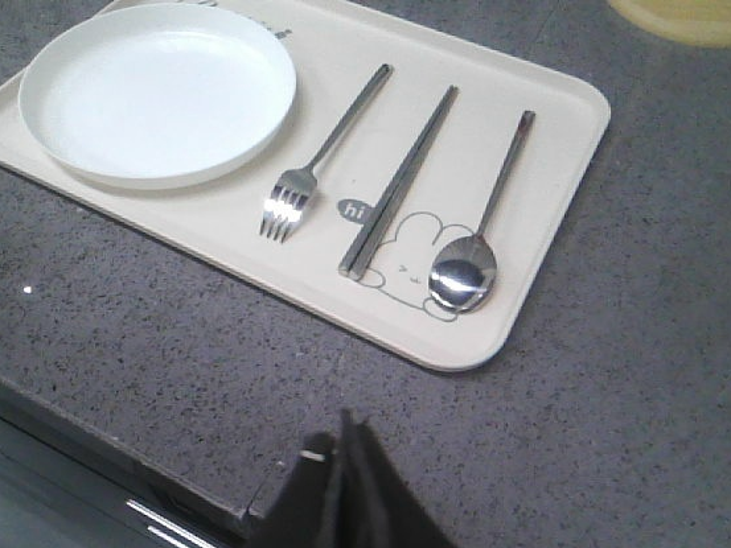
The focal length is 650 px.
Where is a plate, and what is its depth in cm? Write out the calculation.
Pixel: (152, 95)
Endpoints: (19, 96), (294, 96)
Size in pixels = 294 - 19 = 275 px
True size ~ 18.3 cm
Distance from the camera = focal length * true size / size in pixels = 650 * 18.3 / 275 = 43.3 cm
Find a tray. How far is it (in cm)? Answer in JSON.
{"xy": [337, 40], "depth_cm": 50.7}
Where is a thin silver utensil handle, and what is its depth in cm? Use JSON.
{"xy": [357, 258], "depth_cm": 38.5}
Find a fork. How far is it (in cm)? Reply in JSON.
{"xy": [296, 185], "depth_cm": 40.1}
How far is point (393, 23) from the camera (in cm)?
50.9
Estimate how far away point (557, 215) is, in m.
0.40
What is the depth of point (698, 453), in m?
0.33
